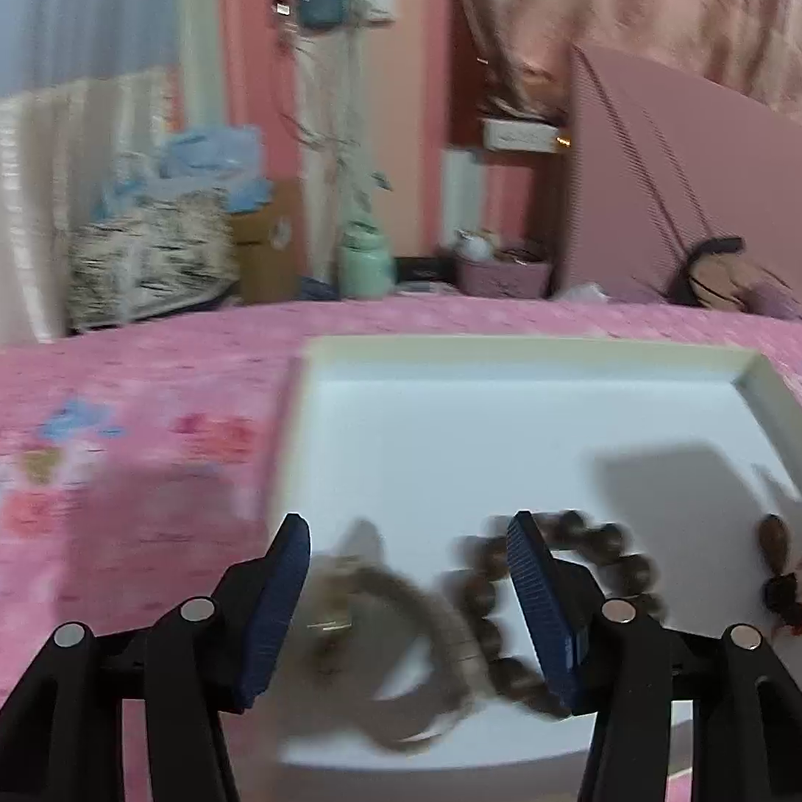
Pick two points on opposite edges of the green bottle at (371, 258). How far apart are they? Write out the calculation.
True size ~ 11.2 cm
Opposite edges: (339, 258), (393, 258)
Apparent size = 393 - 339 = 54 px
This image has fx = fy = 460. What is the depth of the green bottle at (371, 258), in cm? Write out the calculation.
Depth = focal length * true size / apparent size = 460 * 11.2 / 54 = 95.4 cm
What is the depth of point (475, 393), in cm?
27.3
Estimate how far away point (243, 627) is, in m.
0.071
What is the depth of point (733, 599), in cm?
16.9
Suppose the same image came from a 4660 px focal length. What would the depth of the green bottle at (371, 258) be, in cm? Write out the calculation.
Depth = focal length * true size / apparent size = 4660 * 11.2 / 54 = 966.5 cm
